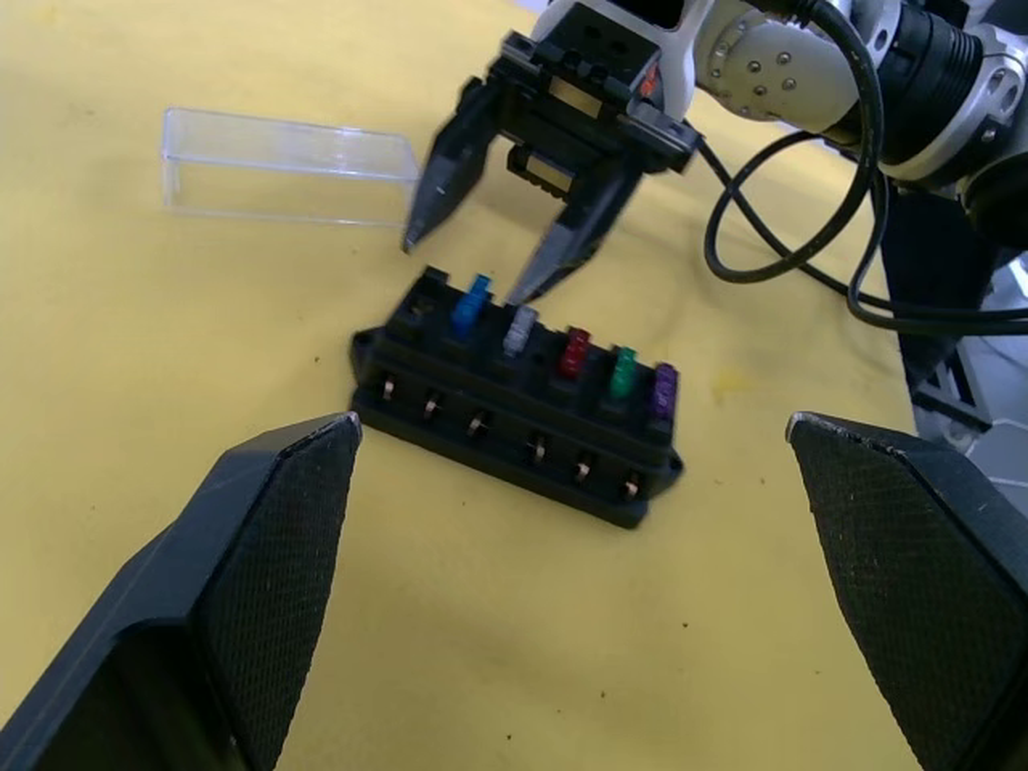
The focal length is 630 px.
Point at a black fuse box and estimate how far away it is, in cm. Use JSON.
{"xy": [551, 432], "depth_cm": 18.9}
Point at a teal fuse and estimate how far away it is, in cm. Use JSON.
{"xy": [622, 378], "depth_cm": 19.7}
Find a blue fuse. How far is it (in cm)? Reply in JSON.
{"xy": [466, 314], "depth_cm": 19.3}
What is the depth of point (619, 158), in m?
0.220
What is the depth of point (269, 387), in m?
0.193
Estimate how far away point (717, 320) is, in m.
0.286
